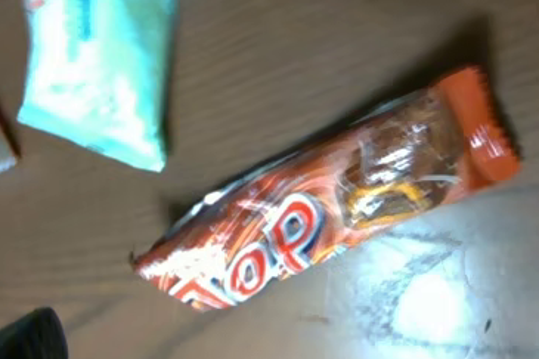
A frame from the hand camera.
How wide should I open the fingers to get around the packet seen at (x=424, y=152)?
approximately 0.043 m
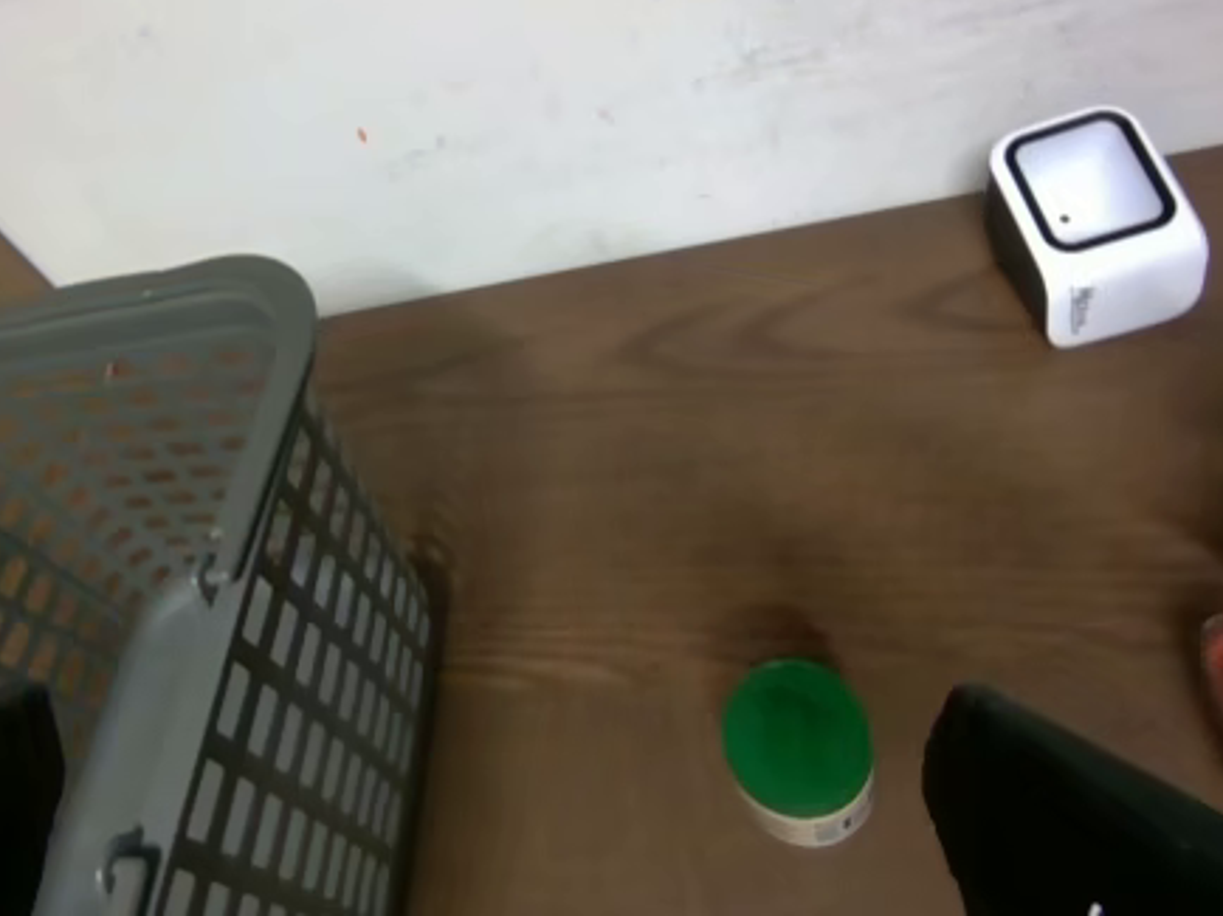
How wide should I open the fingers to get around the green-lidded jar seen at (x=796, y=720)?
approximately 0.062 m
